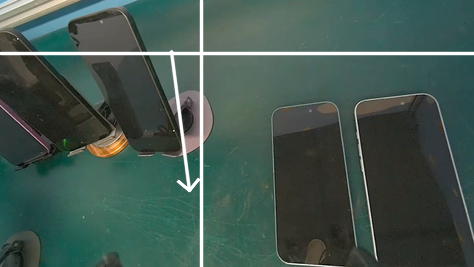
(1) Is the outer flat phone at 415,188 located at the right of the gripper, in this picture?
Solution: yes
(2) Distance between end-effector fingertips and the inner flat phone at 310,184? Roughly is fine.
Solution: approx 19 centimetres
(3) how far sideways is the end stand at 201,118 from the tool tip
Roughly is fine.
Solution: Best guess: 3 centimetres to the left.
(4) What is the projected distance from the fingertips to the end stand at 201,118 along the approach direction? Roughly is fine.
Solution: 24 centimetres ahead.
